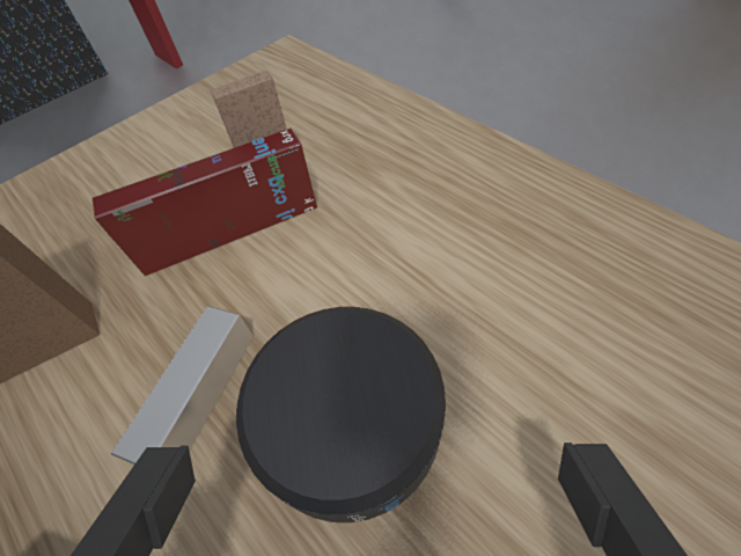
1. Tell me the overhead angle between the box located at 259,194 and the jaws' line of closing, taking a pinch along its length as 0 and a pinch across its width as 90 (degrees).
26
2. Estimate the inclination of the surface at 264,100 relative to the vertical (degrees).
0
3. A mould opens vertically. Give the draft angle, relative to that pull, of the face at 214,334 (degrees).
90
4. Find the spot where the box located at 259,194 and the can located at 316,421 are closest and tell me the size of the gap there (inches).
3.6
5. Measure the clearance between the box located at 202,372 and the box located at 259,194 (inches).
2.3
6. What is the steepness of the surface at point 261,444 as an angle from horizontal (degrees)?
0
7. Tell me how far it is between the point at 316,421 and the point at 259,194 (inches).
5.6
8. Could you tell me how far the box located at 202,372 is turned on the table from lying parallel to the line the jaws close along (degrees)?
70
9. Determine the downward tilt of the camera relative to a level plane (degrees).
54
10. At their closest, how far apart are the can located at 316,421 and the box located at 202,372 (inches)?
0.9
